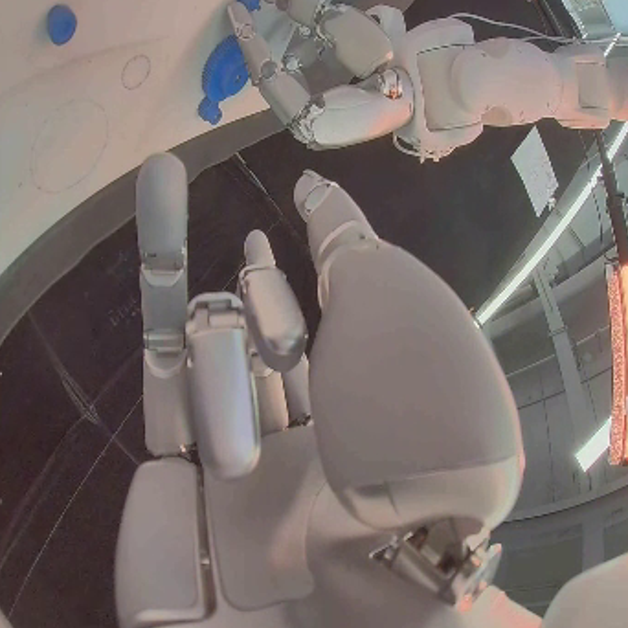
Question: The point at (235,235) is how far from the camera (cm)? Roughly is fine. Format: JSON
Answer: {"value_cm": 85}

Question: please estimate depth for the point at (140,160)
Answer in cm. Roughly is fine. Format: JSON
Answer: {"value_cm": 19}

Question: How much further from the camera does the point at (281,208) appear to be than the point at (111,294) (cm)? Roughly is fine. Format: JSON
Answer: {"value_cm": 36}

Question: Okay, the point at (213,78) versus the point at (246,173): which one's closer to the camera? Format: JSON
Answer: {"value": "point at (213,78)"}

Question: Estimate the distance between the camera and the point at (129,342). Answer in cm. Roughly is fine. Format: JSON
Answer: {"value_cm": 60}

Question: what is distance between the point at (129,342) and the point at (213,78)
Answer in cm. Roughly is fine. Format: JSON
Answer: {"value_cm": 65}

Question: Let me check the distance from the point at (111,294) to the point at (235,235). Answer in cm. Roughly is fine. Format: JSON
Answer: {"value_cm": 45}

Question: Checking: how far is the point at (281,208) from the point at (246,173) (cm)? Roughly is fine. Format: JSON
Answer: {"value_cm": 18}

